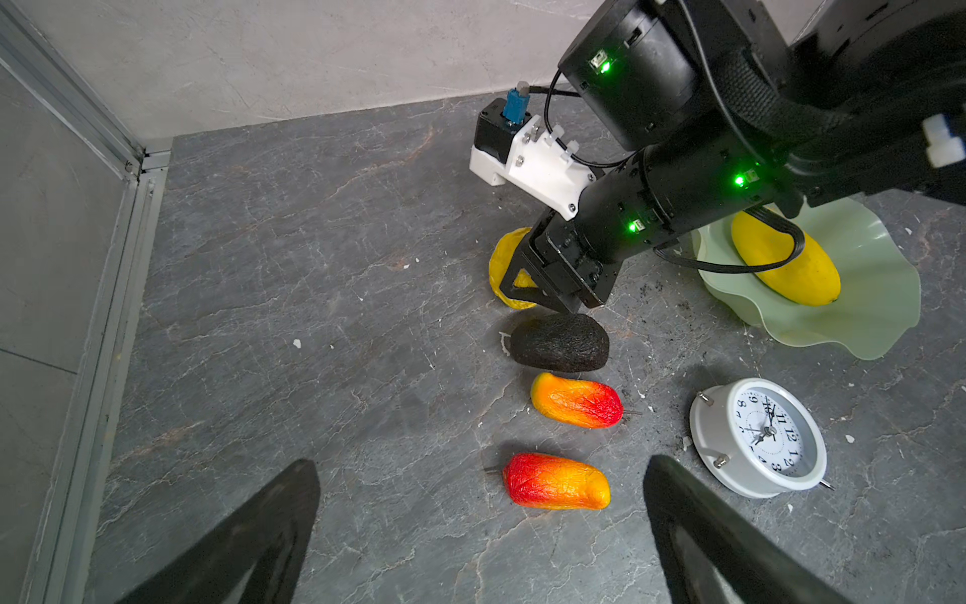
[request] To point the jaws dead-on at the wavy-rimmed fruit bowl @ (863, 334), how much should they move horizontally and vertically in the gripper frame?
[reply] Right 36.1 centimetres; down 8.9 centimetres.
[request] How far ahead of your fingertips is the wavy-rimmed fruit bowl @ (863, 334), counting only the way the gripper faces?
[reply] 20.1 centimetres.
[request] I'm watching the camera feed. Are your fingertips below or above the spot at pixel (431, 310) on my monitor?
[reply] Below.
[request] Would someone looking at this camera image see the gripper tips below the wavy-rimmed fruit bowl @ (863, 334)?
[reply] Yes.
